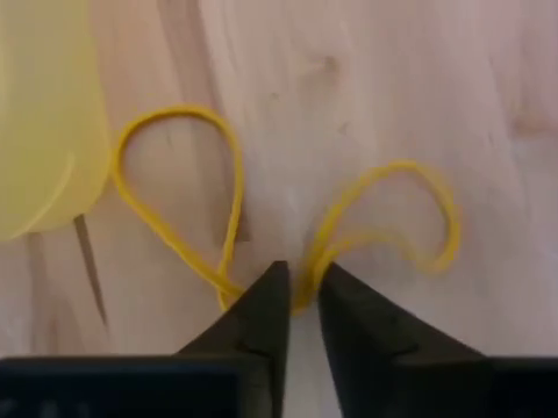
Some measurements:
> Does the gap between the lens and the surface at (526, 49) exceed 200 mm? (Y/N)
N
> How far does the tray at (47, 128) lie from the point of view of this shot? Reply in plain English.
The depth is 83 mm.
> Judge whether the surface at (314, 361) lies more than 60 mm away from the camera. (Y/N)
Y
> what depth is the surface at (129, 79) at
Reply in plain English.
Looks like 89 mm.
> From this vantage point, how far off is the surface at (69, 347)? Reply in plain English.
91 mm, roughly.
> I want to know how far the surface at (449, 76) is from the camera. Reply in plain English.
Roughly 104 mm.
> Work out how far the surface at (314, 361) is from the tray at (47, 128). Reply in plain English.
~85 mm
